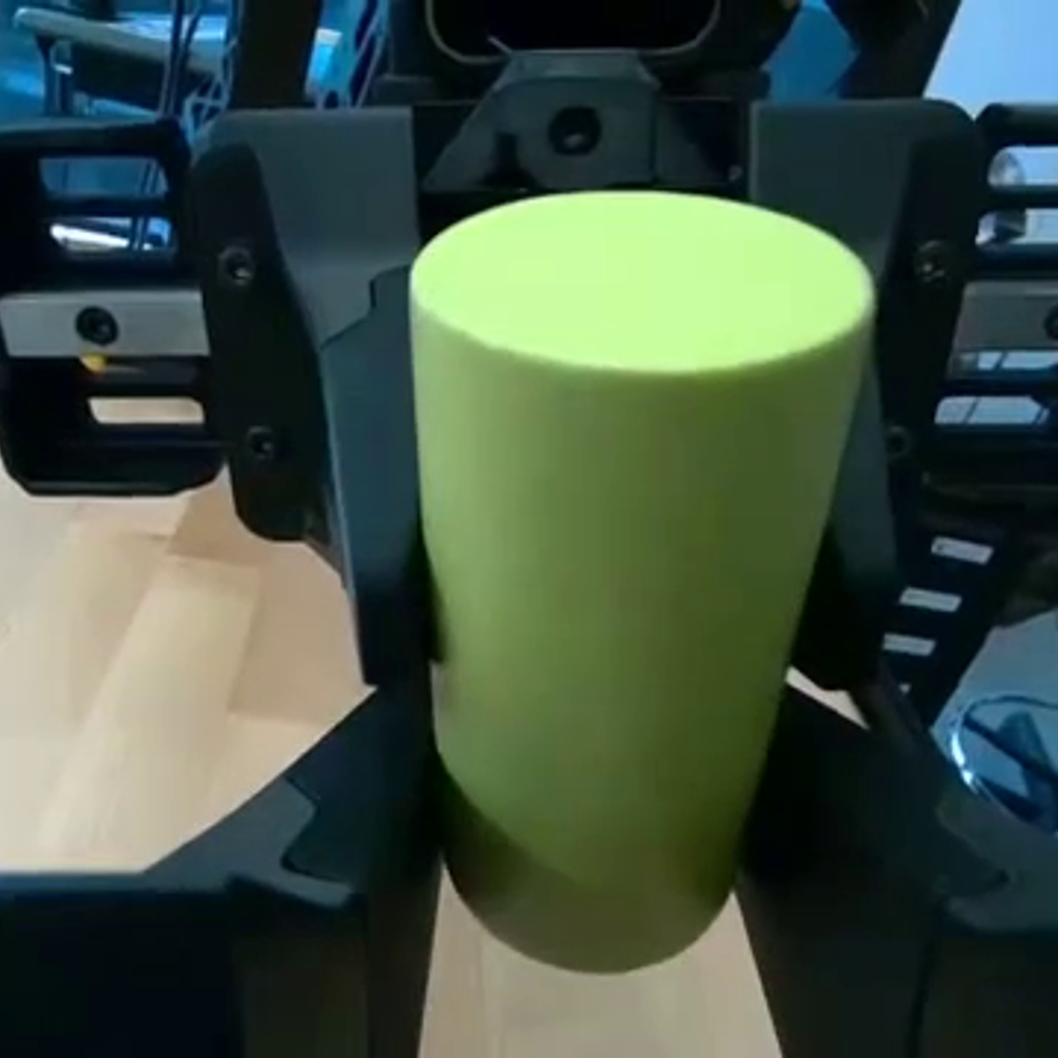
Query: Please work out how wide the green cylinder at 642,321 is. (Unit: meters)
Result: about 0.027 m
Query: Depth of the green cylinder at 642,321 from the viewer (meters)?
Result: about 0.057 m
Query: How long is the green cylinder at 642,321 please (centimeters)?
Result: about 6.8 cm
